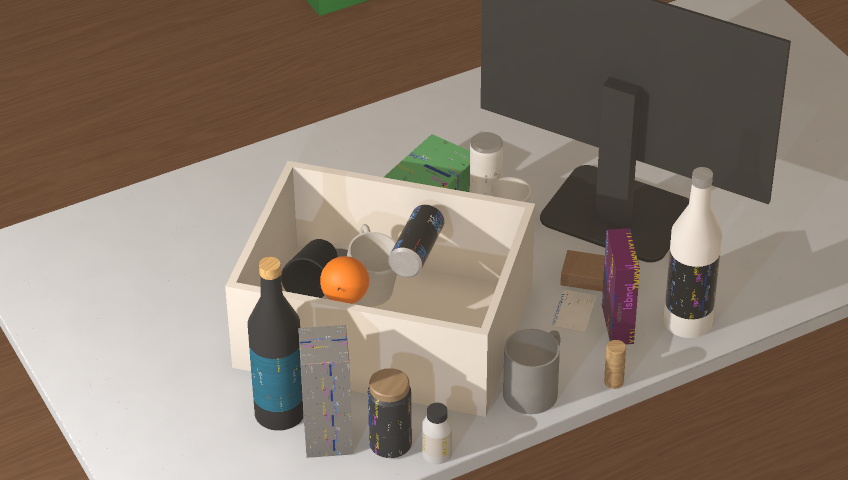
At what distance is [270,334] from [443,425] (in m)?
0.28

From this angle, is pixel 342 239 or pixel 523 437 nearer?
pixel 523 437

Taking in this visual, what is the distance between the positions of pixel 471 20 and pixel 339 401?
8.047 feet

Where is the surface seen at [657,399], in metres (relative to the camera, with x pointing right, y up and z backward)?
(0.474, -0.324, -4.615)

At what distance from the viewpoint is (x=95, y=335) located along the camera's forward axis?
3.53 m

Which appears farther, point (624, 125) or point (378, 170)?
point (378, 170)

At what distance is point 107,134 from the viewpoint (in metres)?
5.26

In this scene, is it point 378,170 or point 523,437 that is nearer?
point 523,437

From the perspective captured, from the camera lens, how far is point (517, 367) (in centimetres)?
334.3

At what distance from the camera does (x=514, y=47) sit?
11.873ft

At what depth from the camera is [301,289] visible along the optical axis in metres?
3.50

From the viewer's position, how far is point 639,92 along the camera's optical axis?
3.54 m

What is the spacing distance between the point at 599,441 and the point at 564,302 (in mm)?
1006

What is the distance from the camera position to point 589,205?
3738 millimetres

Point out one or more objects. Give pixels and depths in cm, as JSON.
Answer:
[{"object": "card", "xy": [574, 310], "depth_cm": 356.6}, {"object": "can", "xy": [485, 161], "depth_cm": 366.4}]

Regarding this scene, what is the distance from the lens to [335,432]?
330.6cm

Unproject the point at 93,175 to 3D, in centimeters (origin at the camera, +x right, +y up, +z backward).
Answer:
(-74.8, 14.6, -514.9)

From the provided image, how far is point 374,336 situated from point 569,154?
0.66 m
